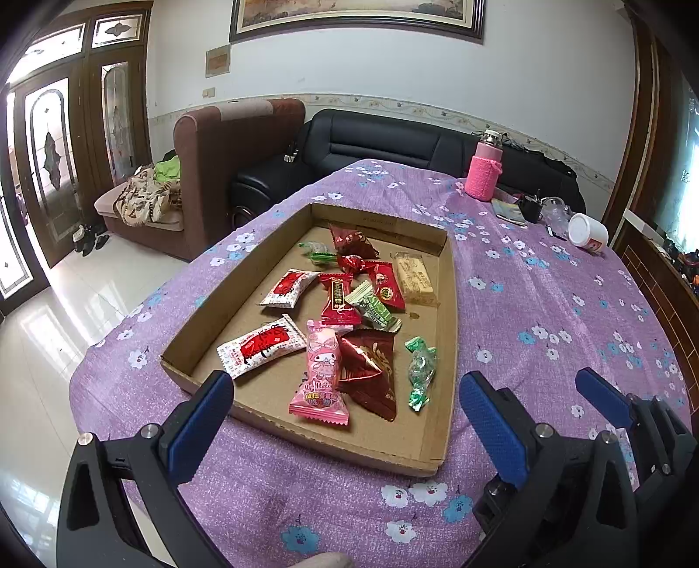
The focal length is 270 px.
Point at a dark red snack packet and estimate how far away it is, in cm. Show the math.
Pixel: (367, 350)
Endpoints: (365, 329), (367, 409)
Apparent span = √((367 − 365)² + (409 − 329)²) = 80 px
Real span ≈ 6.2 cm
Depth = focal length × real span / apparent span = 270 × 6.2 / 80 = 20.9 cm
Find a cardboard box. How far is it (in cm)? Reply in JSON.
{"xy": [409, 444], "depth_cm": 17.0}
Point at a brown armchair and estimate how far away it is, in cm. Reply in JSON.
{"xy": [219, 139], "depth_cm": 104.9}
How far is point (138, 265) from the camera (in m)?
1.47
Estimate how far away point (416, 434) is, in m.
0.18
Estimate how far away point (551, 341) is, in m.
0.26
